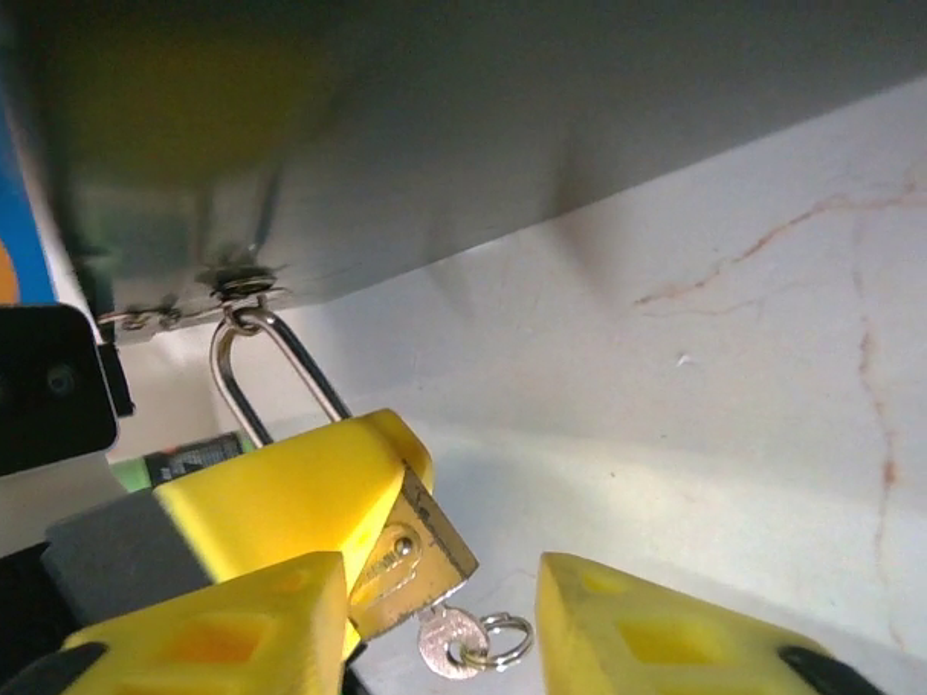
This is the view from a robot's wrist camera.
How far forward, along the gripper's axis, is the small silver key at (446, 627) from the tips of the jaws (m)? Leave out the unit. 0.011
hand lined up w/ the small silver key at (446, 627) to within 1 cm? nope
